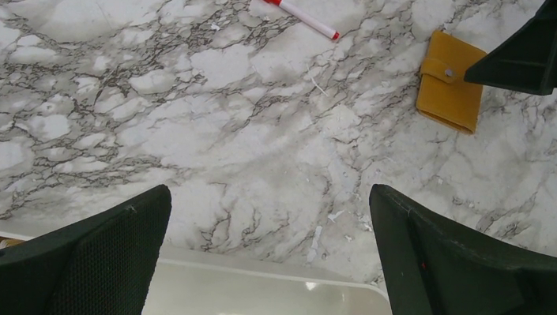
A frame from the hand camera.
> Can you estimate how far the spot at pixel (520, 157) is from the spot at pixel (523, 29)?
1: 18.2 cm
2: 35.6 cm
1
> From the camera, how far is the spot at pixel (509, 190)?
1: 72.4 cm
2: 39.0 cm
2
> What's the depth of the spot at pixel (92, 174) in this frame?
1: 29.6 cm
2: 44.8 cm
1
